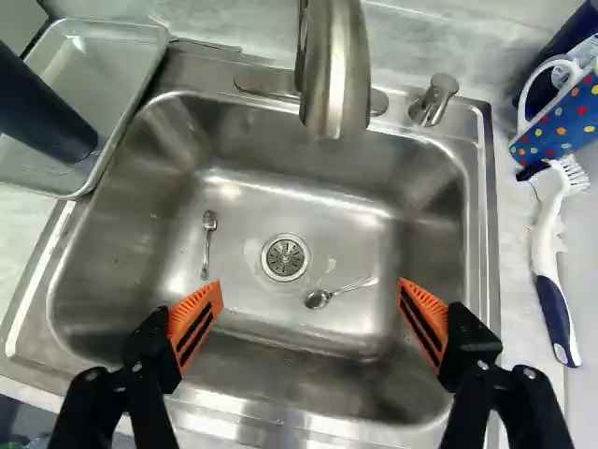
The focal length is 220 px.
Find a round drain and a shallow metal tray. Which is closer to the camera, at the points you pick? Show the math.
Round drain: at (284, 257), depth ≈ 51.4 cm
Shallow metal tray: at (98, 65), depth ≈ 38.2 cm
Comparison: 38.2 < 51.4
Closer to the camera: shallow metal tray
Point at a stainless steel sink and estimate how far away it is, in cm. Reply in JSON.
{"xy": [253, 207], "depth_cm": 53.4}
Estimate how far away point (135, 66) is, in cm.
37.6
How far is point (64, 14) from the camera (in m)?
0.380
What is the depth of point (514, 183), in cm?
34.7
